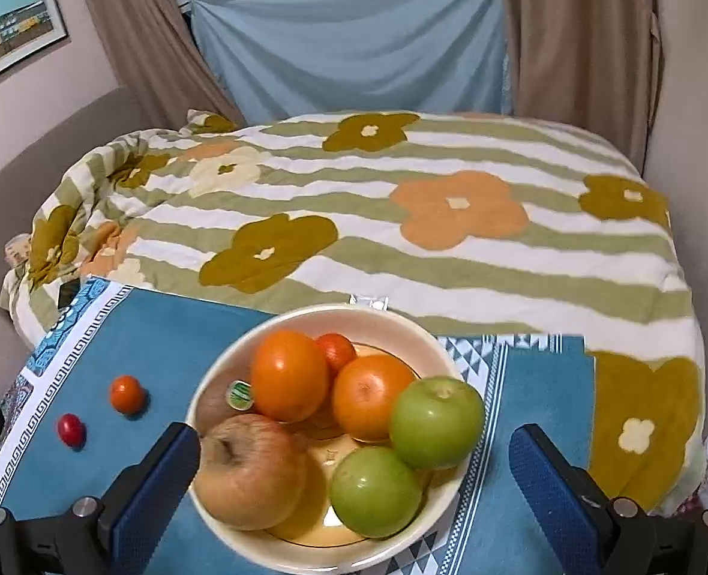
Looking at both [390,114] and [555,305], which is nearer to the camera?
[555,305]

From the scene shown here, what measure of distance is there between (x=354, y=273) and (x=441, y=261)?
6.03 inches

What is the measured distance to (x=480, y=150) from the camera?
849 millimetres

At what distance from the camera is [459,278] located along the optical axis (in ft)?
1.965

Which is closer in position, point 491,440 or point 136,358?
point 491,440

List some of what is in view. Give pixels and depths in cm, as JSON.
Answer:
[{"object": "cream bowl", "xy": [291, 550], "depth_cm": 18.0}, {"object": "russet apple", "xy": [249, 472], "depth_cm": 17.2}]

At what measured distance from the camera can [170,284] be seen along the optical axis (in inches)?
29.42

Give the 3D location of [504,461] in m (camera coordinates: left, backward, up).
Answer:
(-0.100, -0.209, -0.112)

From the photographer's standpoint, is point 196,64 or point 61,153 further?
point 196,64

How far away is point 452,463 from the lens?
0.558 feet

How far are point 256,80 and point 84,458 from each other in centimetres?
161.2

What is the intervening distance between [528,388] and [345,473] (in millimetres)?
149

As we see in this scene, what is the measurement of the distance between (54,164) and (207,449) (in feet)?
5.038

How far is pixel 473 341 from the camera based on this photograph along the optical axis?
11.19 inches

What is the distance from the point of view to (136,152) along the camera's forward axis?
4.049 ft

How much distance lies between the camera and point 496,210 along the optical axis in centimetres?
69.5

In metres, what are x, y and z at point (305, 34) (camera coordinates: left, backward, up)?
(0.191, -1.233, 1.036)

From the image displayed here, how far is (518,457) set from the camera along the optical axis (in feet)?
0.318
